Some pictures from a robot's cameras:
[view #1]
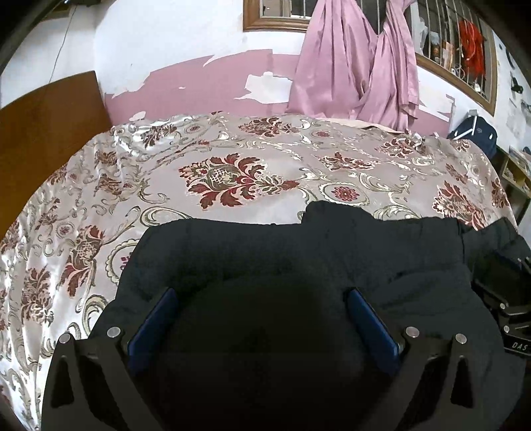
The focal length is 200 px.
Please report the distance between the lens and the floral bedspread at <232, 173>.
Approx. 12.6 inches
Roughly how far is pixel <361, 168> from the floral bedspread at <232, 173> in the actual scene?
Approx. 10.6 inches
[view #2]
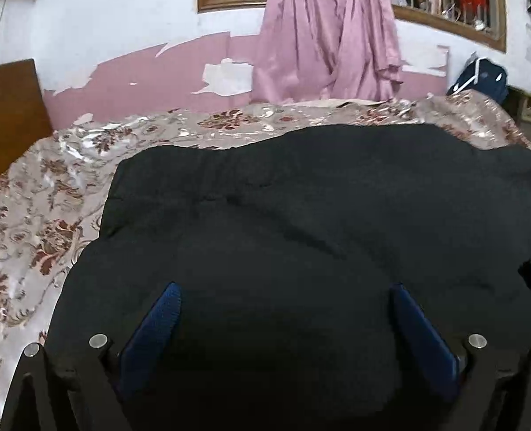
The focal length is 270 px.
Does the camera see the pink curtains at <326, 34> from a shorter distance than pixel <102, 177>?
No
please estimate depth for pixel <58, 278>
Approx. 9.0 inches
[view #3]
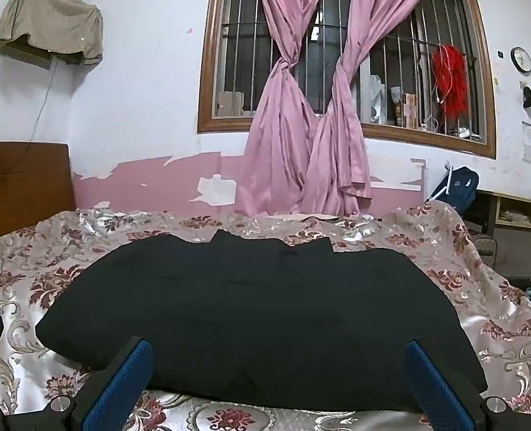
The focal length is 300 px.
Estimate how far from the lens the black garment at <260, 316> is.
Approx. 13.5 inches
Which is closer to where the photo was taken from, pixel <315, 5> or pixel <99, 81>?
Pixel <315, 5>
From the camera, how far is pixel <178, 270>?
Approx. 17.2 inches
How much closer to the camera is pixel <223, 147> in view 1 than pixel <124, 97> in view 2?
25.9 inches
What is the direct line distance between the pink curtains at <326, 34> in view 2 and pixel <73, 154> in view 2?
Approx. 44.3 inches
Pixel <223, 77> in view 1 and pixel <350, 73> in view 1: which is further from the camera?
Pixel <223, 77> in view 1
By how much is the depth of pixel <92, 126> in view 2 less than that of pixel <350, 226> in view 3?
19.2 inches
